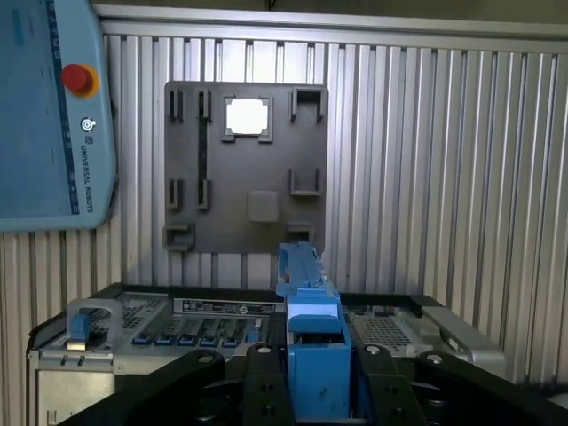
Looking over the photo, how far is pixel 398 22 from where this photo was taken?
0.443m

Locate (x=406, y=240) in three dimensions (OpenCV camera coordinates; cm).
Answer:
(16.4, 3.2, 46.5)

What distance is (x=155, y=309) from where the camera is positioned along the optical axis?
1.315ft

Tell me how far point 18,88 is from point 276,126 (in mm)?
306

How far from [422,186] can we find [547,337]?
0.275 metres

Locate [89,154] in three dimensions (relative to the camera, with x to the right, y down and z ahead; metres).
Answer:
(-0.229, -0.073, 0.408)

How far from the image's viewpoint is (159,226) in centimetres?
45.1

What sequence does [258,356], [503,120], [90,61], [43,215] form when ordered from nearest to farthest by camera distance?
[258,356] → [90,61] → [43,215] → [503,120]

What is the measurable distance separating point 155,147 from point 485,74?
43.9 cm

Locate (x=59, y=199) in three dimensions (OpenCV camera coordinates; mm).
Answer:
(-272, -22, 419)

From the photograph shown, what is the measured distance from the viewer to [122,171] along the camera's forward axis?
444 mm

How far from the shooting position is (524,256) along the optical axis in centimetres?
46.7

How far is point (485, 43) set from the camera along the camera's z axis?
1.469 feet

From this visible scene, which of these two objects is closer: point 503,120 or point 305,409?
point 305,409

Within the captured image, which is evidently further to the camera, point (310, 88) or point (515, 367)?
point (515, 367)

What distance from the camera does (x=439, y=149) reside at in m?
0.455

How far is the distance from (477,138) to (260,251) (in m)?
0.322

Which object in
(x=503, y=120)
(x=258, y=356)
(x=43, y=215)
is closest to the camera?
(x=258, y=356)

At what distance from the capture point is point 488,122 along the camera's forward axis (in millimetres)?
458

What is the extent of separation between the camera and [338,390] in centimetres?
11.0

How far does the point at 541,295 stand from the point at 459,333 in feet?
0.738

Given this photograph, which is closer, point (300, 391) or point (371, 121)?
point (300, 391)

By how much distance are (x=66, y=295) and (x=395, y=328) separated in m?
0.421
